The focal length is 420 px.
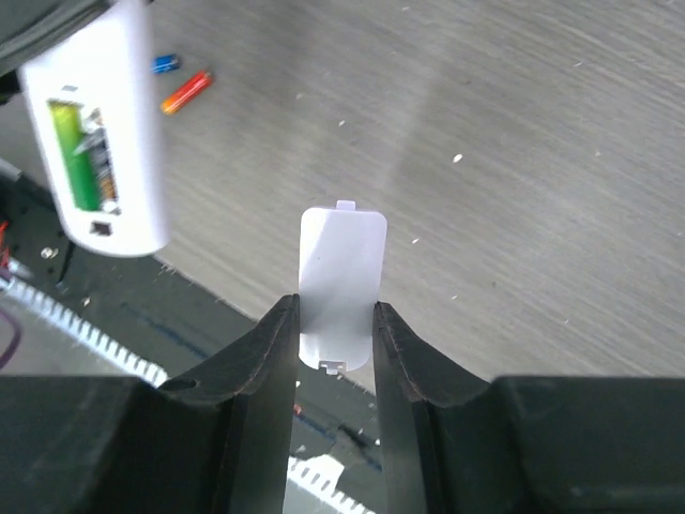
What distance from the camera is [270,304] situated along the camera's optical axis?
337 millimetres

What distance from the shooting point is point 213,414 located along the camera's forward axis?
0.047 meters

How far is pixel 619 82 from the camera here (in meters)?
0.235

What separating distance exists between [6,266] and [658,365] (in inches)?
21.49

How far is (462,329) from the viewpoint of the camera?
0.992ft

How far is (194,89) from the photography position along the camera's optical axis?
292 mm

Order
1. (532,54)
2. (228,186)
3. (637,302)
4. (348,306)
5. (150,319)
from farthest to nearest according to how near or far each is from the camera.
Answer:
(150,319) → (228,186) → (637,302) → (532,54) → (348,306)

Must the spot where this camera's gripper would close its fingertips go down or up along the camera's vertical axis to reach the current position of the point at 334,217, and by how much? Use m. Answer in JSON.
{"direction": "up", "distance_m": 0.030}

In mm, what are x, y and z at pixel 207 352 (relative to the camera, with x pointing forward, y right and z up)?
(366, -120, -84)

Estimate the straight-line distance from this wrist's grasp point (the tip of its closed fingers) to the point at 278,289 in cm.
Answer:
18.8

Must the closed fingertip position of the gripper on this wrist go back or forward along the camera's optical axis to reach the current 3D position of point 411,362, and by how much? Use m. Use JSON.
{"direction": "back", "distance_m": 0.063}

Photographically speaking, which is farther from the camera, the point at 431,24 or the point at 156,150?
the point at 431,24

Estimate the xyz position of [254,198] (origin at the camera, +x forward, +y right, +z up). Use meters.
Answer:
(0.313, -0.067, 0.043)

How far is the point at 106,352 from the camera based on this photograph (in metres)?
0.397

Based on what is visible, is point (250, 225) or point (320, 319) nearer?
point (320, 319)

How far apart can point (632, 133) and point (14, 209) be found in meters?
0.476

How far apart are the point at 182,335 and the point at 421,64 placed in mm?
288

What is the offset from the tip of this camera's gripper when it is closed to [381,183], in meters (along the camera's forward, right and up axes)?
(0.137, 0.028, 0.068)

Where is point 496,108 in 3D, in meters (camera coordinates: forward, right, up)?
(0.255, 0.093, 0.090)

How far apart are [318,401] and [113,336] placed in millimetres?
201

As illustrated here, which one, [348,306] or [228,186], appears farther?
[228,186]

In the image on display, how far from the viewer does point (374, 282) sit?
0.474 feet

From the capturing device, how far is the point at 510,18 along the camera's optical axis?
0.784 feet

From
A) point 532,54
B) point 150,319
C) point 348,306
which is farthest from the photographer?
point 150,319

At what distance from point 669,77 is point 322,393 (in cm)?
31.4

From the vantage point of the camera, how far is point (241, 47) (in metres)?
0.282

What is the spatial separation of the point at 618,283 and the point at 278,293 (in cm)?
23.7
